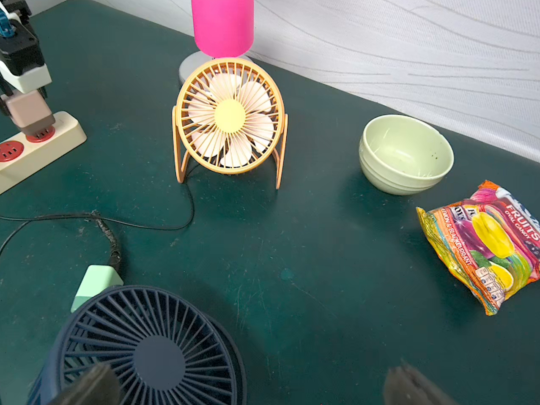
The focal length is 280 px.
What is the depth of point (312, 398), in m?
0.272
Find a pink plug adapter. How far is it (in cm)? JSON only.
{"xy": [26, 109], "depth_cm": 35.5}
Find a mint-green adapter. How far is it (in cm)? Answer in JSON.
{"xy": [94, 280], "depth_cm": 28.1}
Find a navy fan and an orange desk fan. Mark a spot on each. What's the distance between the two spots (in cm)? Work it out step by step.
Navy fan: pixel (157, 365), depth ≈ 19.3 cm
Orange desk fan: pixel (229, 113), depth ≈ 35.5 cm
Difference in the image plane ≈ 22.0 cm
Depth difference = 35.5 - 19.3 = 16.2 cm
Total distance = √(difference in the image plane² + depth difference²) = √(22.0² + 16.2²) = 27.3 cm
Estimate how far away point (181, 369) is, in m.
0.201
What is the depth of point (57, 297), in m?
0.310
